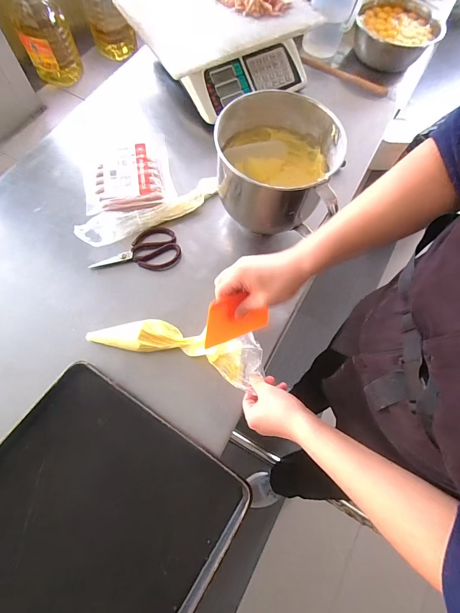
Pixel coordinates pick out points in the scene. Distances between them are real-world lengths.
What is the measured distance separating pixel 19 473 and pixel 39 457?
0.035 m

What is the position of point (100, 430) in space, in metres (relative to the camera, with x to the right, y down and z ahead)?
(-0.240, 0.230, 0.562)

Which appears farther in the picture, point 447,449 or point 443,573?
point 443,573

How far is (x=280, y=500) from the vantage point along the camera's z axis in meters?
1.213

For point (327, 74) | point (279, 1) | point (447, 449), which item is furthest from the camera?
point (327, 74)

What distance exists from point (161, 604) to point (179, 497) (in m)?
0.142

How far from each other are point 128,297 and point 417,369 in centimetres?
52.7

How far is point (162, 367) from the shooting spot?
0.588 meters

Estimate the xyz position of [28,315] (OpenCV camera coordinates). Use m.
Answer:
(-0.413, 0.019, 0.622)

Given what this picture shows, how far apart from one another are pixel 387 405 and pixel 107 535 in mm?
500

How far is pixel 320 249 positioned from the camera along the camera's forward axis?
0.413m

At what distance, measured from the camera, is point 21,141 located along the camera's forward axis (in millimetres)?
1904

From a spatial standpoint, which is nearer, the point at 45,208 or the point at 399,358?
the point at 399,358

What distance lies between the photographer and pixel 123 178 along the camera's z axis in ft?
2.244

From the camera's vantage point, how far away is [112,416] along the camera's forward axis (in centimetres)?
57.3

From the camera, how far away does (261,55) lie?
81.4cm

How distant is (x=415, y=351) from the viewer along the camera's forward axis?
0.309m

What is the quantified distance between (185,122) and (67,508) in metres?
0.936

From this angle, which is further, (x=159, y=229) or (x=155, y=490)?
(x=159, y=229)

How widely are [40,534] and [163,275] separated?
0.500 metres

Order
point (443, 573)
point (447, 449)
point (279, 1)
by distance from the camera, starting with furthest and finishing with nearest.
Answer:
point (279, 1) > point (443, 573) > point (447, 449)

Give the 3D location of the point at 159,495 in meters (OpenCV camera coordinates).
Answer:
(-0.126, 0.337, 0.540)

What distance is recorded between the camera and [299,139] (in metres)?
0.653
